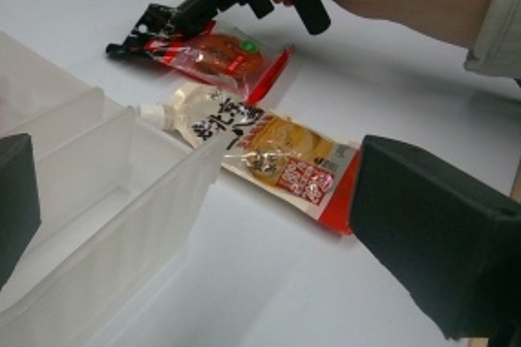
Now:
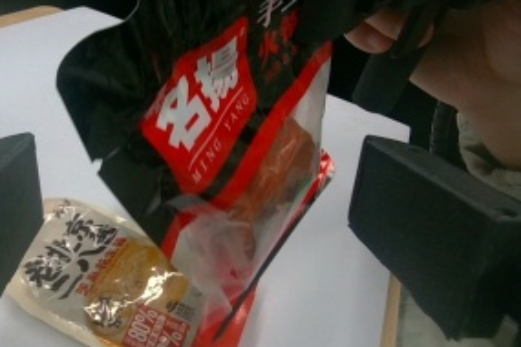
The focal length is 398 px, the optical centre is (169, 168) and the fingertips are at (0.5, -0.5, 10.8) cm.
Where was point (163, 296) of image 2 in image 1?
[311, 154]
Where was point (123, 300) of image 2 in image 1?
[277, 153]
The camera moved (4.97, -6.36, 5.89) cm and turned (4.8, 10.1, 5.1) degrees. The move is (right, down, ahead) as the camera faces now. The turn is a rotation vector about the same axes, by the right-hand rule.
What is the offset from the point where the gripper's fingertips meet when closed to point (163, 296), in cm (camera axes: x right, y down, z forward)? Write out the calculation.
Same point in image 1: (311, 154)
Lens distortion: small
With the camera's turn undone = (311, 154) rotated by (-4.8, -10.1, -5.1) degrees = (236, 178)
Parallax in y = 178 − 296 = -118 px
Pixels from centre = 178 − 168 = 10 px
Depth = (focal length × move down − pixels from centre × move ahead) ÷ parallax = (398 × (-6.36) − 10 × 5.89) ÷ (-118) = (-2531.28 − 58.9) ÷ (-118) = -2590.18 ÷ (-118) = 22.0 cm
Right of the camera = (x − centre x) × depth ÷ focal length = (163 − 169) × 22.0 ÷ 398 = -0.3 cm
Down from the camera = (y − centre y) × depth ÷ focal length = (296 − 168) × 22.0 ÷ 398 = 7.1 cm
Offset = (right, down, depth) − fingertips = (-0.3, 7.1, 22.0) − (0.5, -0.5, 10.8) = (-0.8, 7.6, 11.2) cm
If I closed now, would that point be between the fingertips? no
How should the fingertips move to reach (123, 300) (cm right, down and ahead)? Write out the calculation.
Same point in image 1: (277, 153)
Lens distortion: small
With the camera's turn undone = (277, 153) rotated by (-4.8, -10.1, -5.1) degrees = (204, 180)
Parallax in y = 180 − 300 = -120 px
Pixels from centre = 180 − 168 = 12 px
Depth = (focal length × move down − pixels from centre × move ahead) ÷ parallax = (398 × (-6.36) − 12 × 5.89) ÷ (-120) = (-2531.28 − 70.68) ÷ (-120) = -2601.96 ÷ (-120) = 21.7 cm
Right of the camera = (x − centre x) × depth ÷ focal length = (123 − 169) × 21.7 ÷ 398 = -2.5 cm
Down from the camera = (y − centre y) × depth ÷ focal length = (300 − 168) × 21.7 ÷ 398 = 7.2 cm
Offset = (right, down, depth) − fingertips = (-2.5, 7.2, 21.7) − (0.5, -0.5, 10.8) = (-3.0, 7.7, 10.9) cm
If I closed now, would that point be between the fingertips? no
